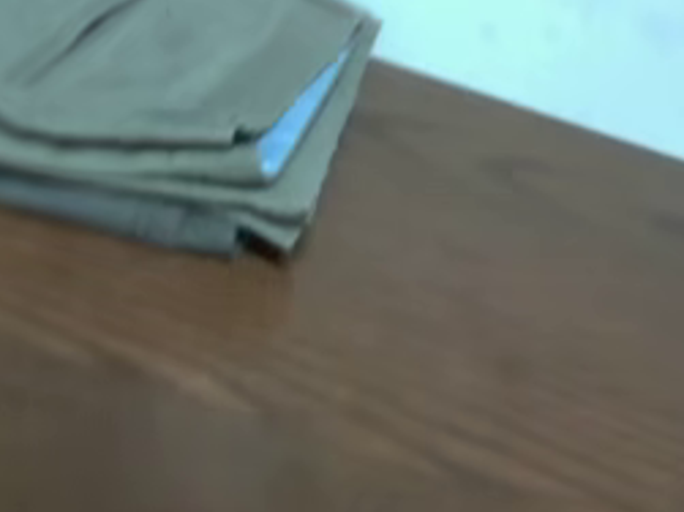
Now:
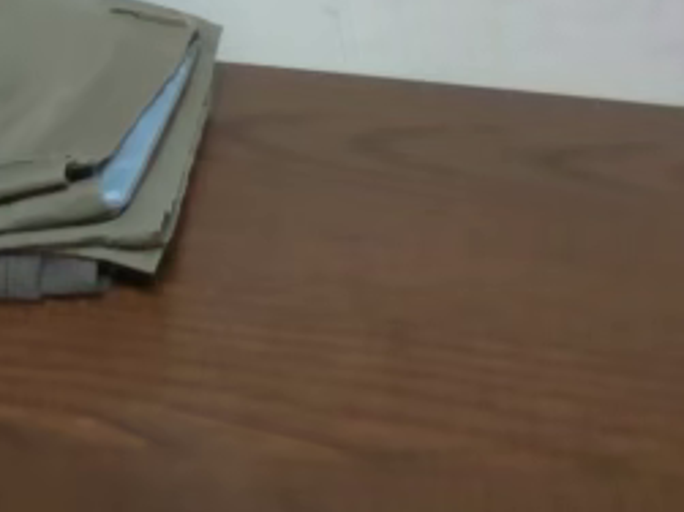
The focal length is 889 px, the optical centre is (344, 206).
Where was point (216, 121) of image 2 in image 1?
[358, 112]
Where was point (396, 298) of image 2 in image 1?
[509, 328]
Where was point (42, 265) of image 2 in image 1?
[185, 216]
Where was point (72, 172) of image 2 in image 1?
[238, 135]
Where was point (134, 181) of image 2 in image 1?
[286, 155]
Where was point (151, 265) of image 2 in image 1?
[288, 241]
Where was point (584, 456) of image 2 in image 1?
out of view
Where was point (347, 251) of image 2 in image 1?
[468, 271]
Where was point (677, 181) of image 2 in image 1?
out of view
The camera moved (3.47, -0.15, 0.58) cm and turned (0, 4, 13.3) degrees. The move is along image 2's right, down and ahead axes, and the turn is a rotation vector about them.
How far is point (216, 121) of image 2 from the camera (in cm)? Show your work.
Match in image 1: (358, 112)
Lens distortion: small
Corrected for the turn = (358, 112) rotated by (0, -4, -13.3) degrees = (274, 118)
Shift in x = 274 - 216 = 58 px
Pixels from centre = 274 - 344 = -70 px
Depth = (focal length × move right - pixels from centre × move ahead) / shift = (889 × 3.47 - (-70) × 0.58) / 58 = (3084.83 - (-40.6)) / 58 = 3125.43 / 58 = 53.9 cm
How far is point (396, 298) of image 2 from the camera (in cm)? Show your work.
Match in image 1: (509, 328)
Lens distortion: small
Corrected for the turn = (509, 328) rotated by (0, -4, -13.3) degrees = (469, 293)
Shift in x = 469 - 396 = 73 px
Pixels from centre = 469 - 344 = 125 px
Depth = (focal length × move right - pixels from centre × move ahead) / shift = (889 × 3.47 - 125 × 0.58) / 73 = (3084.83 - 72.5) / 73 = 3012.33 / 73 = 41.3 cm
